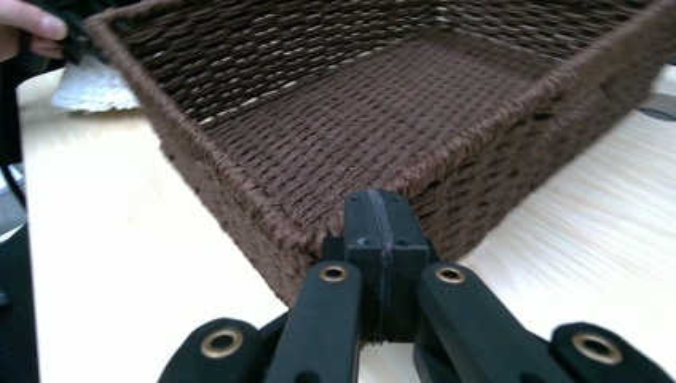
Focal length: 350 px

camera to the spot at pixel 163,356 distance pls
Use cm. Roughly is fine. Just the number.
20
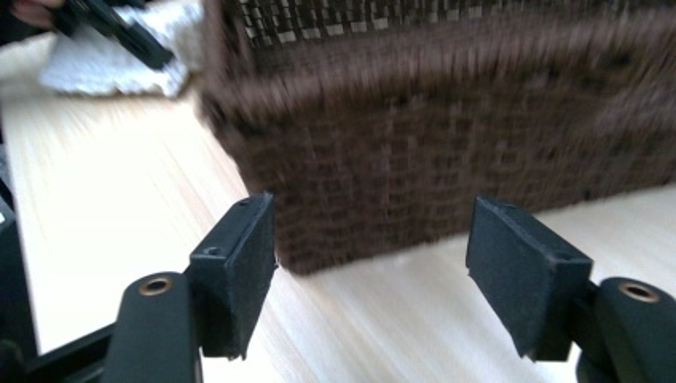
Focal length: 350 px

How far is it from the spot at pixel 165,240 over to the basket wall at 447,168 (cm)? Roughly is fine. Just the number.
17
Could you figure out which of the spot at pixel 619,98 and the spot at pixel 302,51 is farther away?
spot at pixel 302,51
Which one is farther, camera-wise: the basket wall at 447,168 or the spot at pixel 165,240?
spot at pixel 165,240
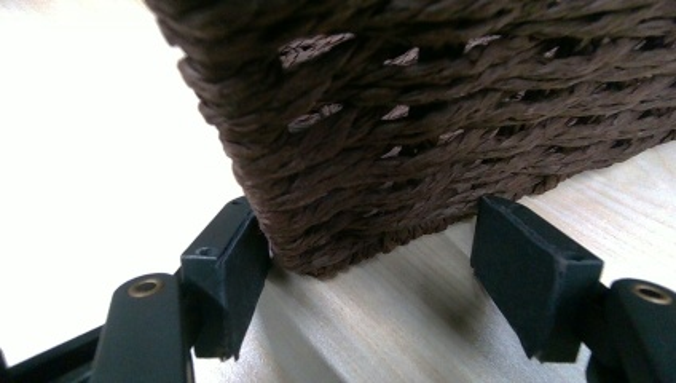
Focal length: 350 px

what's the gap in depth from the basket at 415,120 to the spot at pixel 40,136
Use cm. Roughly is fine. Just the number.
7
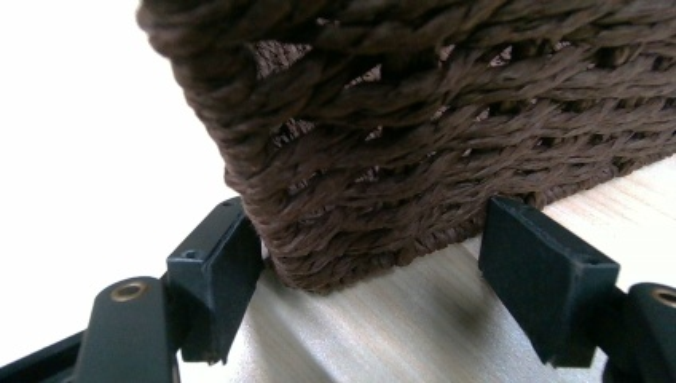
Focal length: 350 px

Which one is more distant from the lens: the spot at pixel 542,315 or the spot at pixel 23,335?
spot at pixel 23,335
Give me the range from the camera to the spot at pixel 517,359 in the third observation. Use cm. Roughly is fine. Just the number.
8
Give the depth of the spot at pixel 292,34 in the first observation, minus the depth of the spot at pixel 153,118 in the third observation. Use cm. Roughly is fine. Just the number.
21
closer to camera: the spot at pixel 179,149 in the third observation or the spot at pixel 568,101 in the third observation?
spot at pixel 568,101 in the third observation
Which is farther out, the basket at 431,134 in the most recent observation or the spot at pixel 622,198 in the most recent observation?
spot at pixel 622,198 in the most recent observation
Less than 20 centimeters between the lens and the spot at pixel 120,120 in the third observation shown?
yes
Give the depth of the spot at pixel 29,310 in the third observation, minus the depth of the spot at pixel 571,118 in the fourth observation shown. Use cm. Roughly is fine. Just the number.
3
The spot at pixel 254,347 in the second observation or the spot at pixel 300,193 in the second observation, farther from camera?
spot at pixel 254,347 in the second observation
